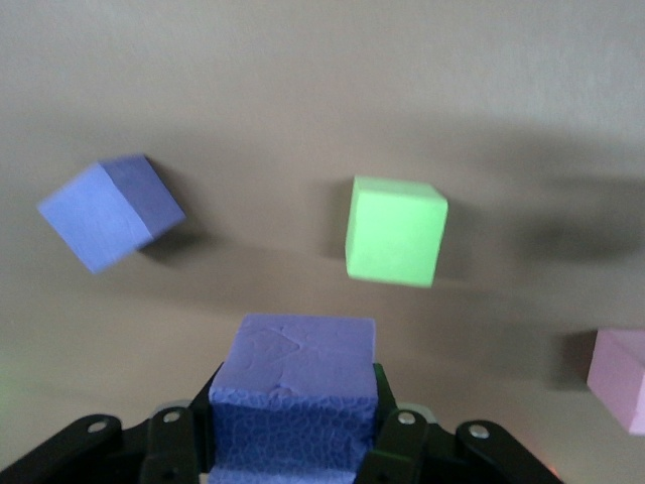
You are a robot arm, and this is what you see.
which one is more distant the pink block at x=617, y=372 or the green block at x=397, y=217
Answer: Probably the pink block.
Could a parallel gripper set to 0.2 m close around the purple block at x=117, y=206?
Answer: yep
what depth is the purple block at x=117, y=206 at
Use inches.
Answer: I'd estimate 10.5 in.
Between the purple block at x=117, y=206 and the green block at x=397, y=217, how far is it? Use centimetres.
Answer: Approximately 19.0 cm.
